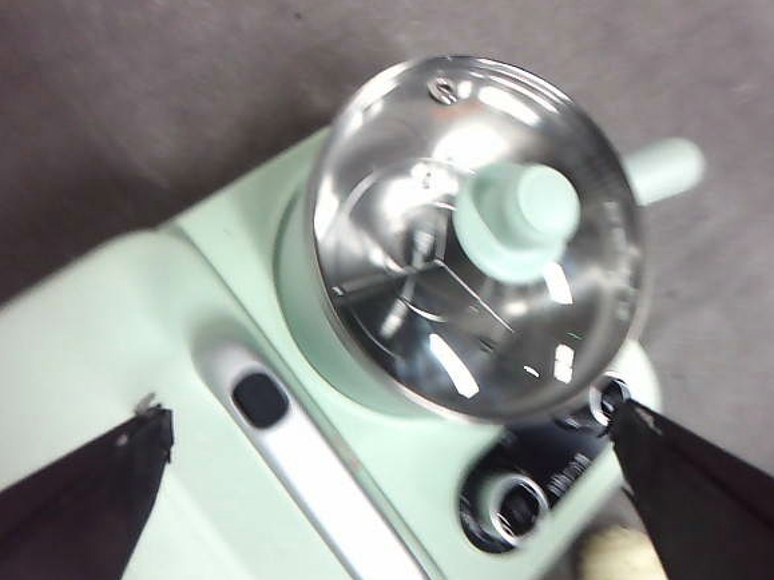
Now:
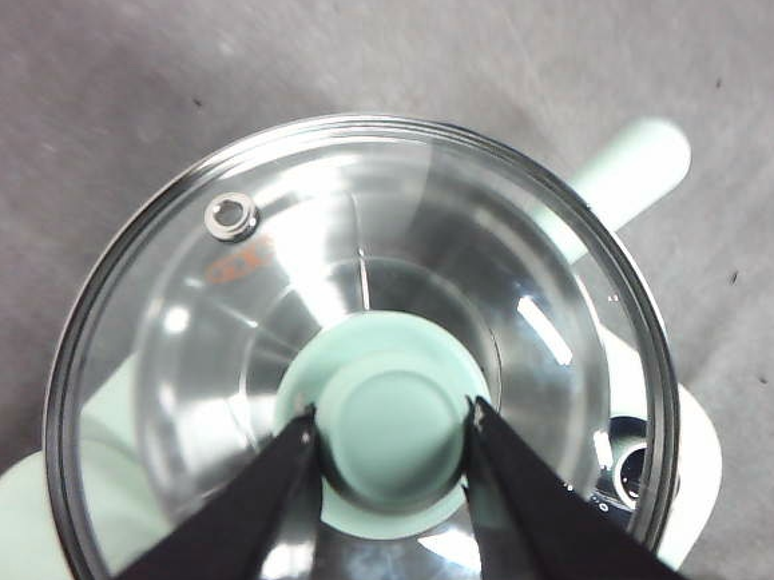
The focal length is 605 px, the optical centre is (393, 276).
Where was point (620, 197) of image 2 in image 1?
[653, 170]
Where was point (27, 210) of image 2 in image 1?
[124, 47]
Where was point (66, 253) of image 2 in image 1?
[151, 96]
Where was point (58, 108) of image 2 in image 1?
out of view
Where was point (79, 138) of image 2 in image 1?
[188, 5]
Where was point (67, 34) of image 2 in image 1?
out of view
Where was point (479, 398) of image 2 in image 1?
moved
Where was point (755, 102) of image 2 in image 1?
[708, 172]
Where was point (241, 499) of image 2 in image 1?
on the gripper
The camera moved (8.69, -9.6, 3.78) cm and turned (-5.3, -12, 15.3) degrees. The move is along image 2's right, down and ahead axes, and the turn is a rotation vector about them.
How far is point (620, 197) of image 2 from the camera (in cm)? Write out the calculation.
Match in image 1: (653, 170)
Lens distortion: small
With the camera's turn undone = (653, 170) rotated by (5.3, 12, -15.3) degrees = (776, 1)
Parallax in y = 1 − 197 = -196 px
Pixels from centre = 1 − 276 = -275 px
Depth = (focal length × move down − pixels from centre × move ahead) / parallax = (605 × (-9.6) − (-275) × 3.78) / (-196) = (-5808 − (-1039.5)) / (-196) = -4768.5 / (-196) = 24.3 cm
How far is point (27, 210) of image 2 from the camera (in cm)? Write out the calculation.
Match in image 1: (124, 47)
Lens distortion: small
With the camera's turn undone = (124, 47) rotated by (5.3, 12, -15.3) degrees = (203, 62)
Parallax in x = 203 − 27 = 176 px
Pixels from centre = 203 − 393 = -190 px
Depth = (focal length × move right − pixels from centre × move ahead) / parallax = (605 × 8.69 − (-190) × 3.78) / 176 = (5257.45 − (-718.2)) / 176 = 5975.65 / 176 = 34.0 cm
